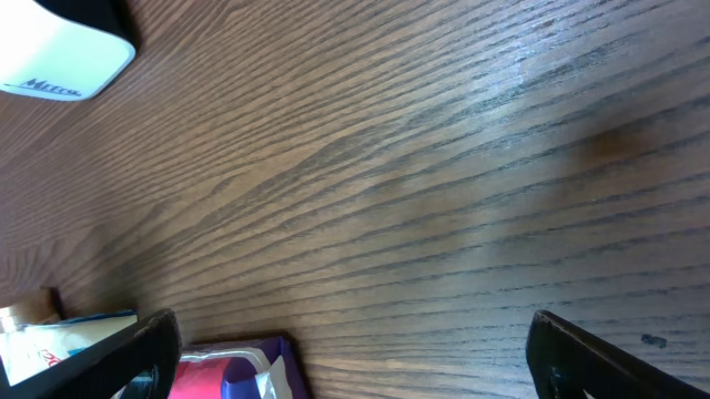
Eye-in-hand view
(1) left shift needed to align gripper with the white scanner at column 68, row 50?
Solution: Yes
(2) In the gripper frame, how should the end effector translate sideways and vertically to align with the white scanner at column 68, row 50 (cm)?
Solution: It's 16.6cm to the left and 6.3cm up.
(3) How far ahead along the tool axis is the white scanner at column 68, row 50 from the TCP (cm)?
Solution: About 15.1cm, forward only.
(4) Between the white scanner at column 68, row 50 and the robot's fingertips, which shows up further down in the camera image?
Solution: The robot's fingertips are further down in the camera image.
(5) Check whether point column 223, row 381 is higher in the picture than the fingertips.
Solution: No.
